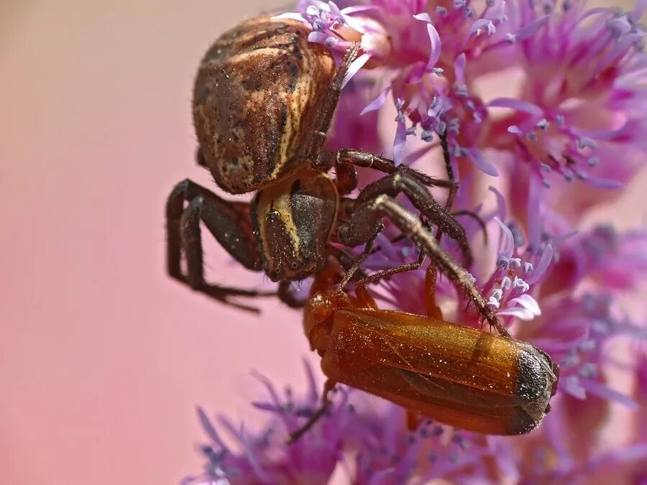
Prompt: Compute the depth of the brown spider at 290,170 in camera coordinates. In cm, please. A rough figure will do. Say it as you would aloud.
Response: four centimetres

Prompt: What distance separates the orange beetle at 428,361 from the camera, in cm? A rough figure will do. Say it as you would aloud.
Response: four centimetres

